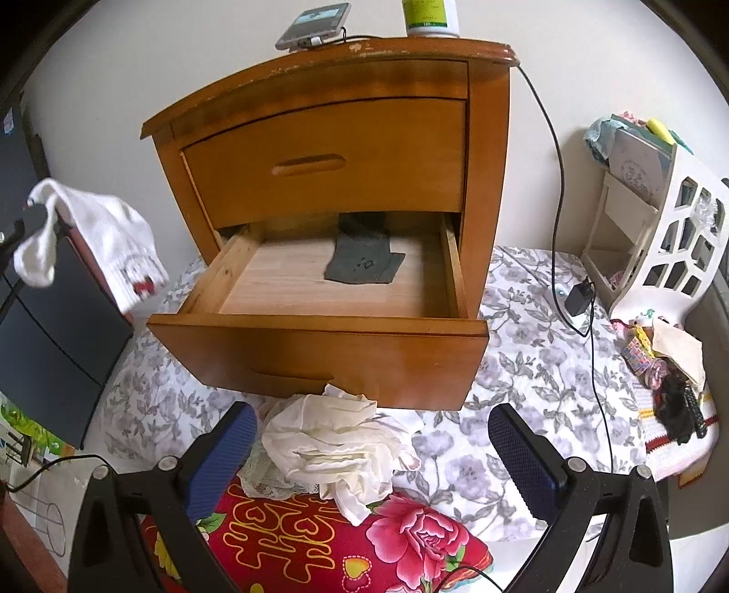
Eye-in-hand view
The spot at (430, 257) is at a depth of 0.430 m.
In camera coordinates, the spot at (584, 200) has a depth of 0.561 m.
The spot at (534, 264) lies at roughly 0.647 m from the camera.
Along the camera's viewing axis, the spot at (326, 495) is 0.249 m out.
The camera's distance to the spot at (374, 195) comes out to 0.328 m.
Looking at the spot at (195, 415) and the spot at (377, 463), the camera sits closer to the spot at (377, 463).
